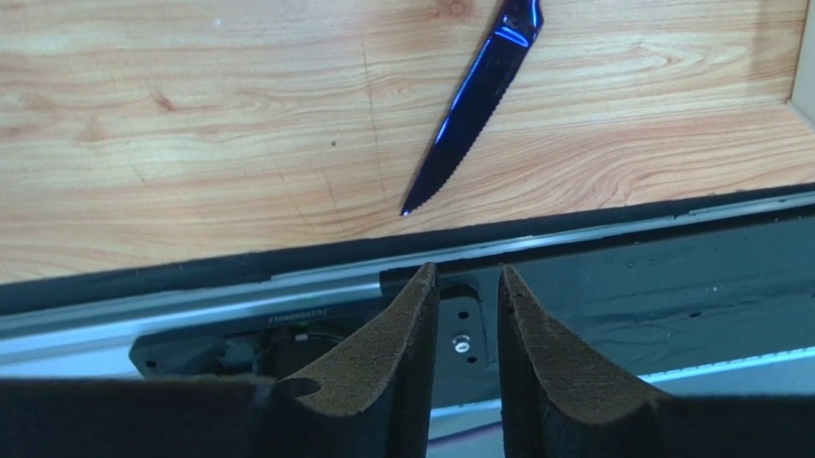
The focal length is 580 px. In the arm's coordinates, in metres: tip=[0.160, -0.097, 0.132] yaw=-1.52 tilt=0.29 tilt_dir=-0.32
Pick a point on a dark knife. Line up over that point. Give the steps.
Dark knife: pixel (464, 121)
Spot straight below the gripper: (439, 80)
Gap right in the image ≈ 0.011 m
Gap up in the image ≈ -0.020 m
Image right, in the arm's axes = (cos(yaw), sin(yaw)) = (cos(-1.52), sin(-1.52)) = (0.051, -0.999)
Image up, in the arm's axes = (-sin(yaw), cos(yaw)) = (0.999, 0.051)
Move = gap right × image right + gap up × image up = 0.011 × (0.051, -0.999) + (-0.020) × (0.999, 0.051) = (-0.019, -0.012) m
Target = tip + move = (0.160, -0.097) + (-0.019, -0.012) = (0.141, -0.109) m
Length of the move = √((-0.019)² + (-0.012)²) = 0.022 m
Already lined up (within 0.02 m)? 0.022 ≥ 0.02, so no
